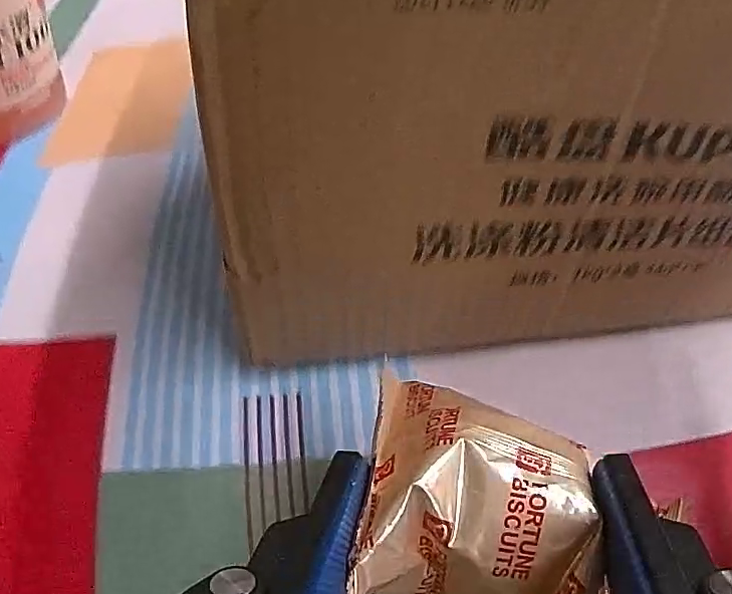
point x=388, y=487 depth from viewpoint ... 11 centimeters
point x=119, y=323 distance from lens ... 22 centimeters
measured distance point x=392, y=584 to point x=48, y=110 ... 32 centimeters
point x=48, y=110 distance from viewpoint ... 31 centimeters
